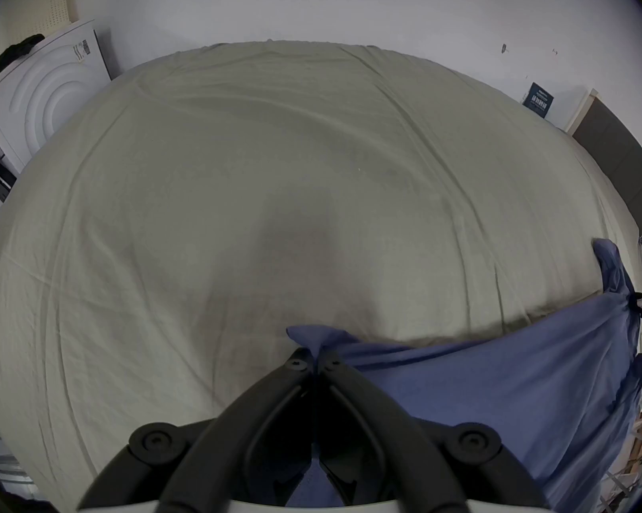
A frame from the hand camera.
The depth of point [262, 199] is 0.165 metres.
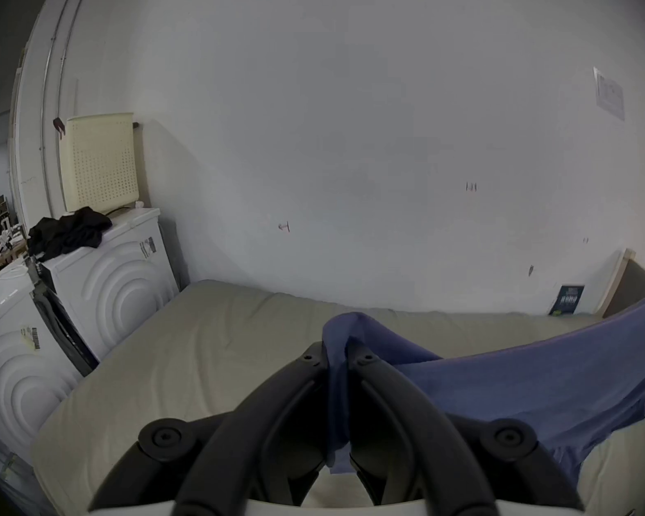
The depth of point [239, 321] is 0.766 metres.
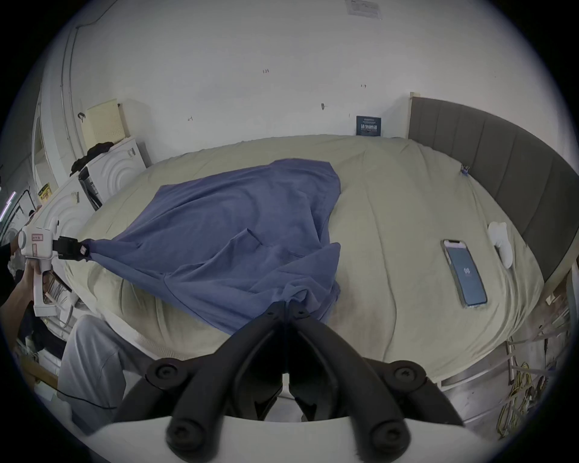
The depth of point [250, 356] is 0.057 metres.
